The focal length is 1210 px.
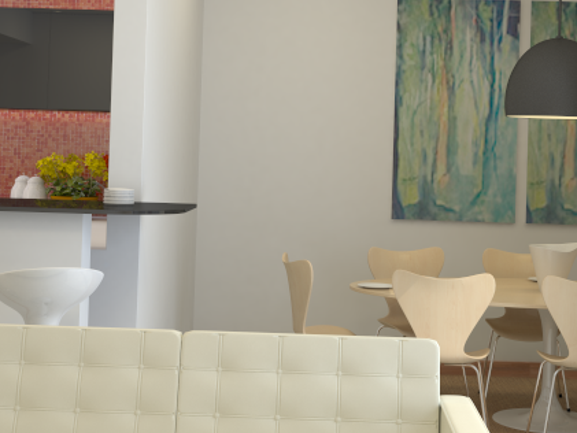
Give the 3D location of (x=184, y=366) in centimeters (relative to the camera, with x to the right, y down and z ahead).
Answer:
(-31, 45, 372)

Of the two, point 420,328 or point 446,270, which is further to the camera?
point 446,270

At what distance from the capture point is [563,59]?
6.58 meters

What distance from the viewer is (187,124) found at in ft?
24.5

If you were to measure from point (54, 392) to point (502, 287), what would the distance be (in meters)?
3.85

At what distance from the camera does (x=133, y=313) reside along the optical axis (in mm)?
5800

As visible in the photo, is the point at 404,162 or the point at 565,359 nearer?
the point at 565,359

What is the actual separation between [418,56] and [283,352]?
474 centimetres

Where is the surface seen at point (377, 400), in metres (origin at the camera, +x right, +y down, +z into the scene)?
(0.27, 0.55, 3.68)

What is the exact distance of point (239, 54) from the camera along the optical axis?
8185 millimetres

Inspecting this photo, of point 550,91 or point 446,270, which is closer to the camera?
point 550,91

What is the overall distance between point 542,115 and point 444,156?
1.63 m

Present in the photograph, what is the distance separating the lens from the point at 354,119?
26.9ft

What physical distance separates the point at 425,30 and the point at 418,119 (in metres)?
0.60

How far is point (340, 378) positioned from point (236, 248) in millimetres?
4592

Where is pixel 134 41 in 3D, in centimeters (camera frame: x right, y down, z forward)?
(-73, -83, 573)

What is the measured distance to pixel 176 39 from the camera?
6799 millimetres

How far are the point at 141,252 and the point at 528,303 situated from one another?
2.01m

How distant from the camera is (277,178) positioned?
823cm

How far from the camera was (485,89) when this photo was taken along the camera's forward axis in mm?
8128

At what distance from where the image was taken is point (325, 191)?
27.0 ft

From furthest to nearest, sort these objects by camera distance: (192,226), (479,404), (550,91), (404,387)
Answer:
(192,226) > (479,404) > (550,91) > (404,387)

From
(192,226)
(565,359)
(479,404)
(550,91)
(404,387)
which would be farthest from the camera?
(192,226)
